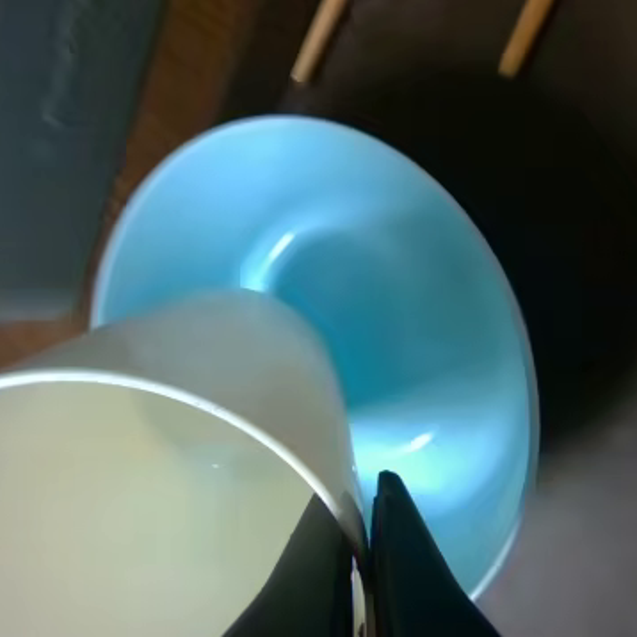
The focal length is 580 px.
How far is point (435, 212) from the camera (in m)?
0.14
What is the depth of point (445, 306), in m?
0.15
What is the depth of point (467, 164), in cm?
14.7
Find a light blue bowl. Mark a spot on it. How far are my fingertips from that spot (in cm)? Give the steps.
Where the fingertips would meet: pixel (347, 526), depth ≈ 9.5 cm
Light blue bowl: pixel (289, 210), depth ≈ 15.7 cm
Forward = object depth - fingertip depth = 15.7 - 9.5 = 6.2 cm
Right of the fingertips ≈ -1.6 cm
Down from the fingertips ≈ -6.3 cm
Total distance = √(forward² + right² + down²) = √(6.2² + (-1.6)² + (-6.3)²) = 9.0 cm
